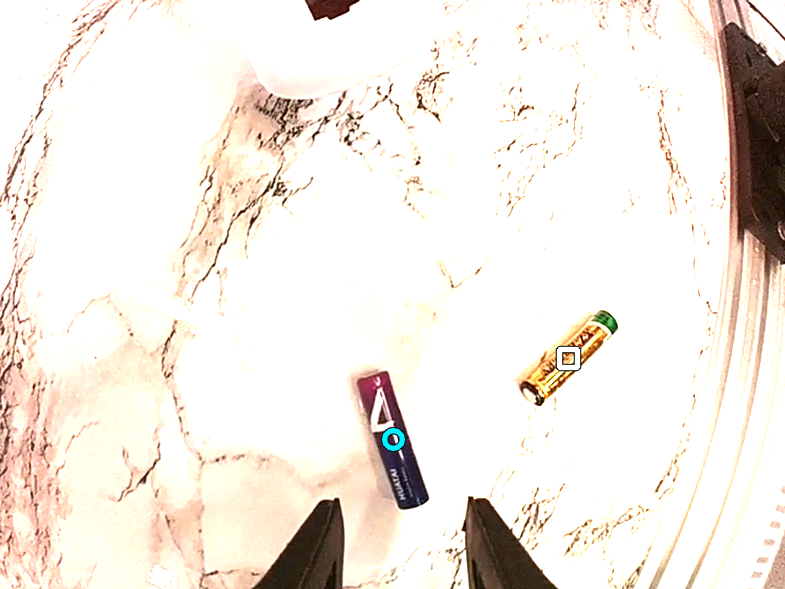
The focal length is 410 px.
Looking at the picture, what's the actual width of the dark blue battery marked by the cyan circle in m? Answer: I'd say 0.010 m.
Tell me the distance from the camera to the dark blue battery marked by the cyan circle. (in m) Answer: Around 0.116 m.
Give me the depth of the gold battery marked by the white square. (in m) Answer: Approximately 0.129 m.
